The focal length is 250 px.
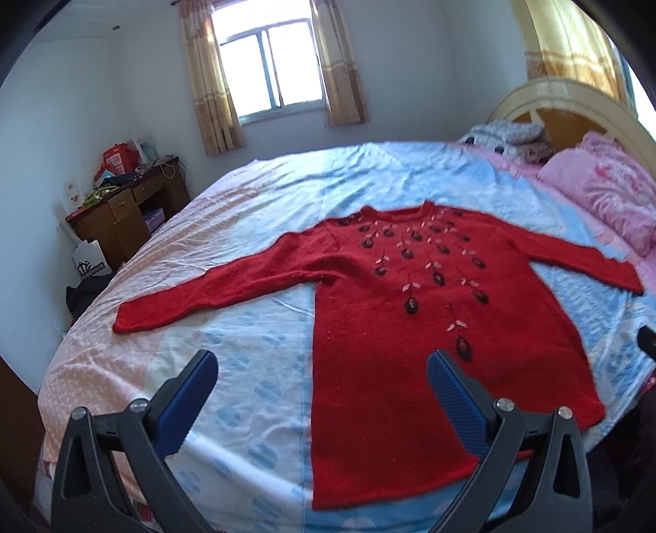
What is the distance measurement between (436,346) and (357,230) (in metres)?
0.29

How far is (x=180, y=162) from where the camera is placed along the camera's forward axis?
6.789 ft

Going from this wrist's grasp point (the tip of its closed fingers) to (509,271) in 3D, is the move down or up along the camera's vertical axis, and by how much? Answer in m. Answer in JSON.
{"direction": "up", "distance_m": 0.047}

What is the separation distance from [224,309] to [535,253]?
21.04 inches

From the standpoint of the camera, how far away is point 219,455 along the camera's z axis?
188 millimetres

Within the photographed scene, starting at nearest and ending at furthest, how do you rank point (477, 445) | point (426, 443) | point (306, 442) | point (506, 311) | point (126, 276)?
point (477, 445)
point (426, 443)
point (306, 442)
point (506, 311)
point (126, 276)

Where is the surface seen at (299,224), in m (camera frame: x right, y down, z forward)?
(-0.047, -0.123, 0.547)

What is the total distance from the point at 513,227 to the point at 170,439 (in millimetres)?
585

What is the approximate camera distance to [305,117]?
1912mm

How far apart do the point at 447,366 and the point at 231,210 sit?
0.73 metres

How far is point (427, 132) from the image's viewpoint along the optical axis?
1877mm

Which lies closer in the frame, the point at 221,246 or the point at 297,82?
the point at 221,246

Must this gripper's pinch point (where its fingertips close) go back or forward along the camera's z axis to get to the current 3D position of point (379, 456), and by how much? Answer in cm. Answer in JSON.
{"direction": "forward", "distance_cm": 4.8}

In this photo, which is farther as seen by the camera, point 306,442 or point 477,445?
point 306,442

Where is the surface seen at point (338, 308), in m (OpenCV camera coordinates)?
(0.023, 0.036, 0.312)

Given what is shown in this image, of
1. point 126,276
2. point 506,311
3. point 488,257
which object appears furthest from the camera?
point 126,276

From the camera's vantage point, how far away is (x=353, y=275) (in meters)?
0.36

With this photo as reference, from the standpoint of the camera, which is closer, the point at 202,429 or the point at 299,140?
the point at 202,429

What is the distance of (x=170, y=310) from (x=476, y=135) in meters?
1.74

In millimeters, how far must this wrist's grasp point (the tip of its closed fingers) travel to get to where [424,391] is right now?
150

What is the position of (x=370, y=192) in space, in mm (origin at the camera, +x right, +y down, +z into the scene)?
(137, -238, 648)

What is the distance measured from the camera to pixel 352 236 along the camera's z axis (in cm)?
45.7

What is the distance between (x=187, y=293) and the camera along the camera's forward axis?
39.5 cm

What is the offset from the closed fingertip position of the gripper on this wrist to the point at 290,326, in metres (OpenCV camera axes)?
(-0.037, 0.025, 0.183)

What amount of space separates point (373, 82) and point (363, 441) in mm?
2414

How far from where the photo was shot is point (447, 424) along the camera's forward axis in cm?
18.4

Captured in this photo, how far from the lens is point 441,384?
9.2cm
